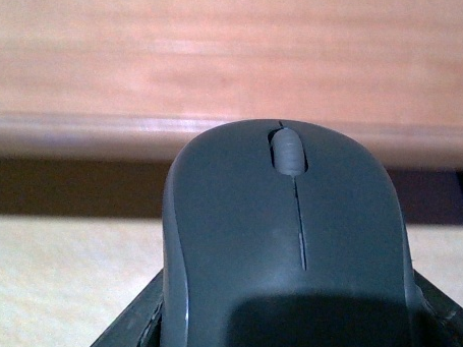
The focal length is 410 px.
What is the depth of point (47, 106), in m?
0.146
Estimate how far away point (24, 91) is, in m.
0.149
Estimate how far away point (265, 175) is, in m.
0.088
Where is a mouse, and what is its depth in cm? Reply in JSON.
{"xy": [291, 310], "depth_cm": 7.1}
